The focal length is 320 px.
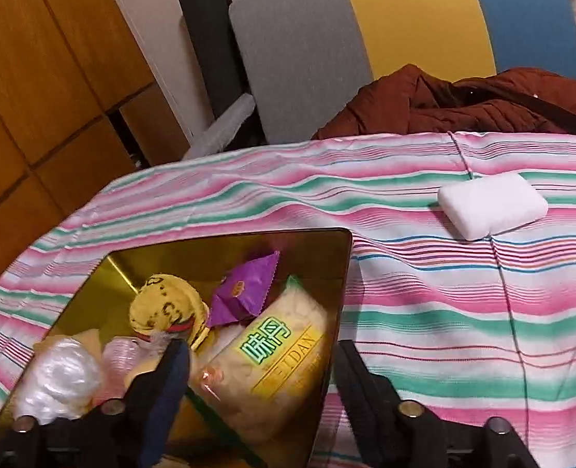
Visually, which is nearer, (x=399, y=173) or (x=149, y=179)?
(x=399, y=173)

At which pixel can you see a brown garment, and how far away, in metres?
(469, 100), 0.470 metres

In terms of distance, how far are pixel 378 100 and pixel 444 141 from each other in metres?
0.19

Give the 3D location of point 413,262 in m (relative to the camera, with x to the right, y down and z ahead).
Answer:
(0.097, 0.020, 0.231)

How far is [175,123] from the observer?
1.35 m

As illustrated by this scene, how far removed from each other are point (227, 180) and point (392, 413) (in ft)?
1.34

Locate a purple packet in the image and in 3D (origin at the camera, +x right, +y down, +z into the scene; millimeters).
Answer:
[244, 287], at (-30, 37, 221)

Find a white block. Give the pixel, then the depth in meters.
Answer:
(491, 205), 0.224 meters

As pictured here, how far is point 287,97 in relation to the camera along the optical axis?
3.017ft

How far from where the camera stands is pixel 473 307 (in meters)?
0.18

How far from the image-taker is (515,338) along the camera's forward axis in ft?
0.52

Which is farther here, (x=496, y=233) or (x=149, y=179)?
(x=149, y=179)

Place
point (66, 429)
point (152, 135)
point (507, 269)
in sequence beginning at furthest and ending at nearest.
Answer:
point (152, 135), point (507, 269), point (66, 429)

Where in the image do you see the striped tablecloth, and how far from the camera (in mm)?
(495, 313), 175 mm

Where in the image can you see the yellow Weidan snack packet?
[277,360]

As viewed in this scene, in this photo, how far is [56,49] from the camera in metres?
0.72

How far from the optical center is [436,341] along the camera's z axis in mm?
176

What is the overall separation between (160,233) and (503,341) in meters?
0.40

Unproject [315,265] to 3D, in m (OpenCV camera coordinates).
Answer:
(0.021, 0.023, 0.240)

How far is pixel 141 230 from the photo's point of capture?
44.2 centimetres

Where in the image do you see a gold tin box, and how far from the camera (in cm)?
[334,272], 23.7 cm

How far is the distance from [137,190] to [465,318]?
587mm

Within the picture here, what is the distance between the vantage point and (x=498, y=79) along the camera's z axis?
43.8 cm
